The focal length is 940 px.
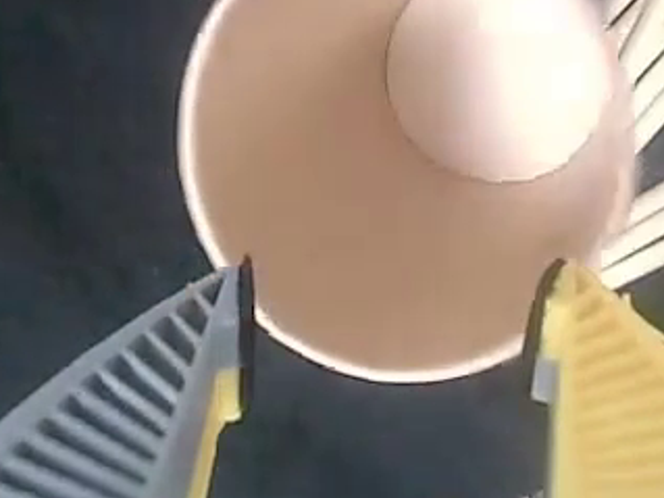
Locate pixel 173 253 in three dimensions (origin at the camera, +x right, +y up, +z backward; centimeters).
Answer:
(-4.3, -0.1, -26.1)

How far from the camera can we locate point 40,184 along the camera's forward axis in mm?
260

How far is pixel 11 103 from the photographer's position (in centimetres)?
25.3

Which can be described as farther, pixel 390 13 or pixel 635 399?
pixel 390 13

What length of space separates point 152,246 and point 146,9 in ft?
0.212

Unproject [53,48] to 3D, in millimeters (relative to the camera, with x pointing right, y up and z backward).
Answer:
(-73, 52, -245)

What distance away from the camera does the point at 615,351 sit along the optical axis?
0.114 m

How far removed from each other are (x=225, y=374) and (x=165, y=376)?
0.040 ft

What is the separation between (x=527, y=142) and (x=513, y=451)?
88mm

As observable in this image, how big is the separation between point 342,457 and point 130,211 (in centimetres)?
9.2

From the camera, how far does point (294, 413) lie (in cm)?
27.4

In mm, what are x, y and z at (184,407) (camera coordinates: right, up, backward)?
(-16, -17, -104)

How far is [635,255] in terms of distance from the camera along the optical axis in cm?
24.6

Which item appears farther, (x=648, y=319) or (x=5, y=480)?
(x=648, y=319)

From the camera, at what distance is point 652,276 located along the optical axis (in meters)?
0.248

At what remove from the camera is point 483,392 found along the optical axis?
0.865 ft

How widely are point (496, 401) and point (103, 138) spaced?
0.128 meters

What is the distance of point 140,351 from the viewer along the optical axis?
0.111 meters

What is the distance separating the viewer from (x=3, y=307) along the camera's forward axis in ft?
0.906

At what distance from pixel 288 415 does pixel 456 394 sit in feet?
0.158
